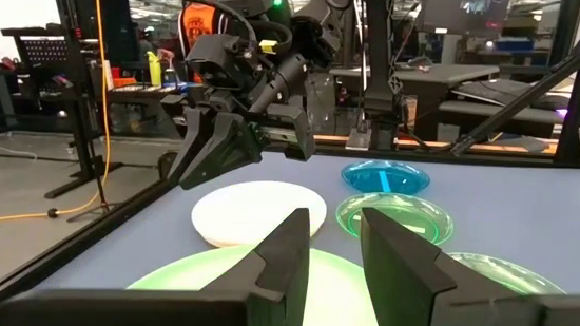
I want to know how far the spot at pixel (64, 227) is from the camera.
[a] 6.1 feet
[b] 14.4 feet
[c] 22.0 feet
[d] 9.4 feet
a
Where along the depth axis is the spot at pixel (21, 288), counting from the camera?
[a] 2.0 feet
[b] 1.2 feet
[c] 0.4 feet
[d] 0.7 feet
b
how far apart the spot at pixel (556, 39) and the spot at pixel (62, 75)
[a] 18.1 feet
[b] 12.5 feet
b
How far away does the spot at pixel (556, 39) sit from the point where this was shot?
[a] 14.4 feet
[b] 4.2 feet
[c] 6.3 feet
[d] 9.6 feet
d
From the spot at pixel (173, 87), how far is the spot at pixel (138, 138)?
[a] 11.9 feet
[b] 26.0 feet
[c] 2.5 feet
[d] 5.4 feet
d
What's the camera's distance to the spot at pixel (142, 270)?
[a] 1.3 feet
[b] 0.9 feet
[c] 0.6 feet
a
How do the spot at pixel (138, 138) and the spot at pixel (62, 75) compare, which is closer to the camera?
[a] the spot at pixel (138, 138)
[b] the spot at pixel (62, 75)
b
